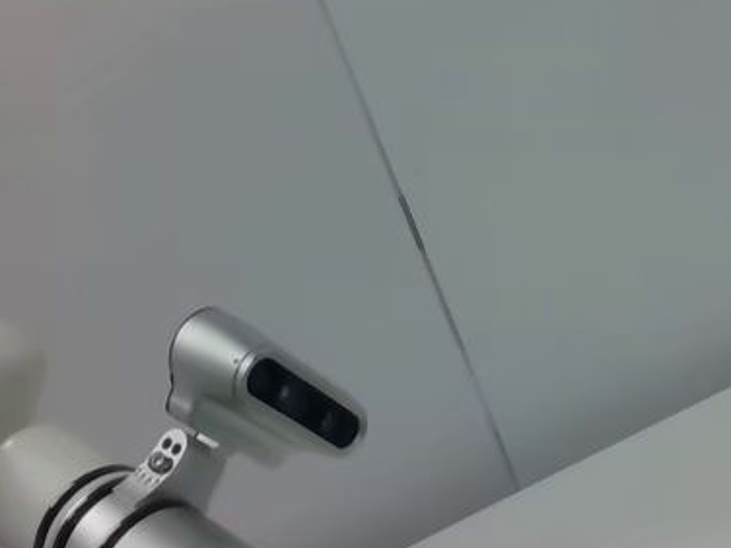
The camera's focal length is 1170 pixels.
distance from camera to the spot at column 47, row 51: 0.859 m
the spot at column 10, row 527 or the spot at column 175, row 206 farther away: The spot at column 175, row 206
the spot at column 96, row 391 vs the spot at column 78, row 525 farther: The spot at column 96, row 391
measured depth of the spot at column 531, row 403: 0.943 m
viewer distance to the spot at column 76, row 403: 0.894 m
